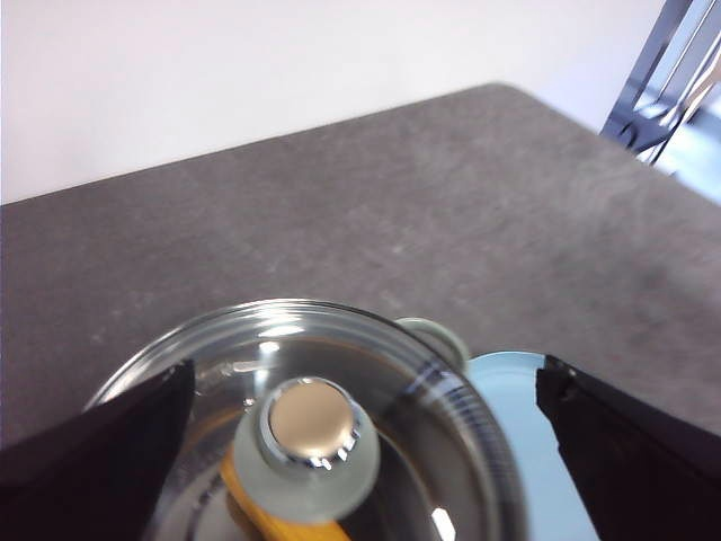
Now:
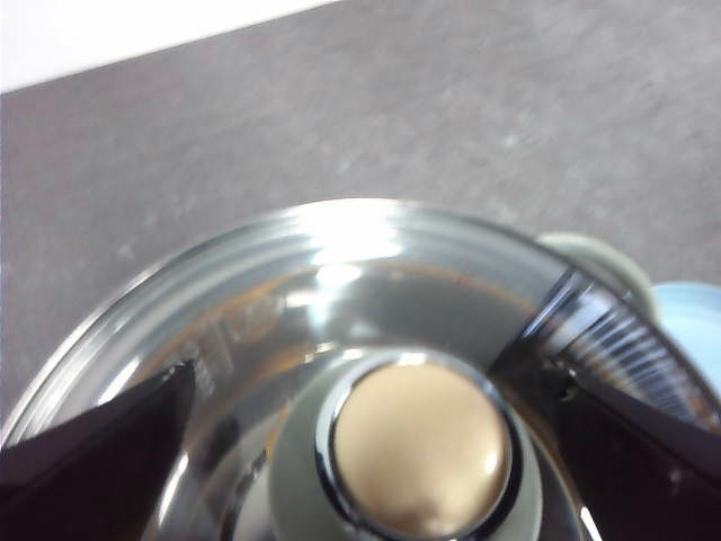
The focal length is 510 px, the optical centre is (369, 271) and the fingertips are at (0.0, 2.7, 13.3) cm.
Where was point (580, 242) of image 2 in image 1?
[427, 323]
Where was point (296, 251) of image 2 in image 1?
[242, 331]
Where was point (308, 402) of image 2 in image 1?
[254, 410]
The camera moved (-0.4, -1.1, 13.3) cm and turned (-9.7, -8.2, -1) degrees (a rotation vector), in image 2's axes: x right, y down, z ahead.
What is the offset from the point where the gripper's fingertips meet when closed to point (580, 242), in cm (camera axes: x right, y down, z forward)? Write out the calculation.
Same point in image 1: (427, 323)
Lens distortion: small
With the camera's turn undone = (427, 323) rotated by (9.7, 8.2, 1) degrees = (502, 238)
Disparity in x = 502 - 580 = -78 px
Pixels from centre = 502 - 369 = 133 px
Depth = (focal length * move right - pixels from centre * move ahead) / disparity = (510 * (-0.4) - 133 * 13.3) / (-78) = (-204 - 1768.9) / (-78) = -1972.9 / (-78) = 25.3 cm
Right of the camera = (x - centre x) * depth / focal length = (580 - 369) * 25.3 / 510 = 10.5 cm
Down from the camera = (y - centre y) * depth / focal length = (242 - 271) * 25.3 / 510 = -1.4 cm
From the fingertips = (right, down, depth) - fingertips = (10.5, -1.4, 25.3) - (0.0, 2.7, 13.3) = (10.5, -4.1, 12.0) cm
Between the fingers? no
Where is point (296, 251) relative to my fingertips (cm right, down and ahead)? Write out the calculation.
Same point in image 1: (242, 331)
Lens distortion: small
With the camera's turn undone = (242, 331) rotated by (9.7, 8.2, 1) degrees = (318, 242)
Disparity in x = 318 - 296 = 22 px
Pixels from centre = 318 - 369 = -51 px
Depth = (focal length * move right - pixels from centre * move ahead) / disparity = (510 * (-0.4) - (-51) * 13.3) / 22 = (-204 - (-678.3)) / 22 = 474.3 / 22 = 21.6 cm
Right of the camera = (x - centre x) * depth / focal length = (296 - 369) * 21.6 / 510 = -3.1 cm
Down from the camera = (y - centre y) * depth / focal length = (251 - 271) * 21.6 / 510 = -0.8 cm
From the fingertips = (right, down, depth) - fingertips = (-3.1, -0.8, 21.6) - (0.0, 2.7, 13.3) = (-3.1, -3.5, 8.3) cm
Between the fingers? no
